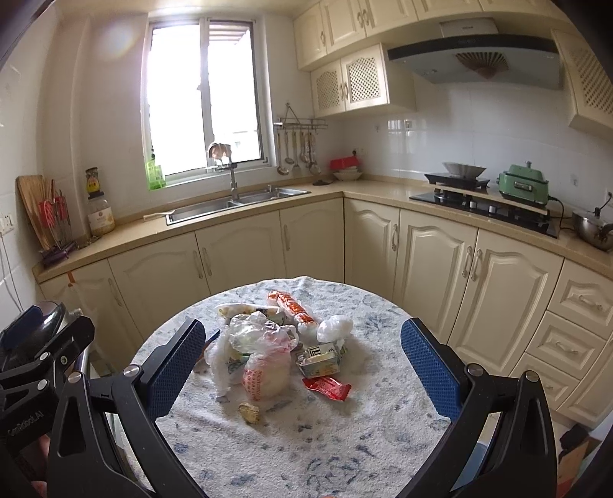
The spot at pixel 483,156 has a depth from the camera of 949 millimeters.
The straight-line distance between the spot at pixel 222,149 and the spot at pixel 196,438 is 1396 millimeters.
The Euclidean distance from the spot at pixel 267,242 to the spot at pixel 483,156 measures 1305 millimeters.
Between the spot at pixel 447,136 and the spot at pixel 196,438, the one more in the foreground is the spot at pixel 196,438.
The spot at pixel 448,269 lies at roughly 884 millimeters from the camera.
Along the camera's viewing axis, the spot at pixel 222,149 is 1268 millimeters out.
